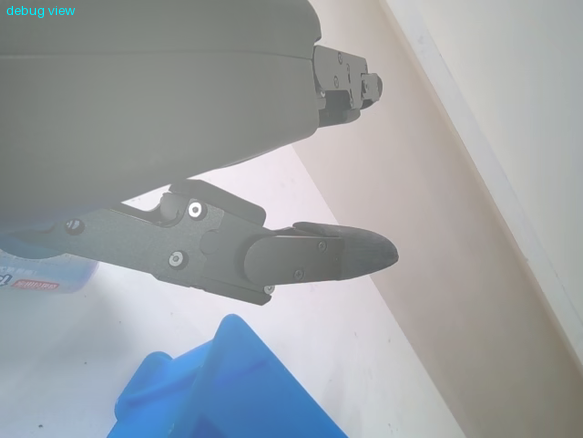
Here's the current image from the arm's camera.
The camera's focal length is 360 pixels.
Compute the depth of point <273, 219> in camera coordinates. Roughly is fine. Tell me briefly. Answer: About 430mm.
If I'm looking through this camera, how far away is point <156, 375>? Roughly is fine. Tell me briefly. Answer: Its depth is about 203mm.
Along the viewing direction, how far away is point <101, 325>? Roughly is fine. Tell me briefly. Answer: That's 202mm.
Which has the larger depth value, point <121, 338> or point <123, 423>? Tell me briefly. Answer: Point <121, 338> is further away.
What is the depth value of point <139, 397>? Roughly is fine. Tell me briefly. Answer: It's 184mm away.
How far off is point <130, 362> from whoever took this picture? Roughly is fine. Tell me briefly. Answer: It's 207mm away.
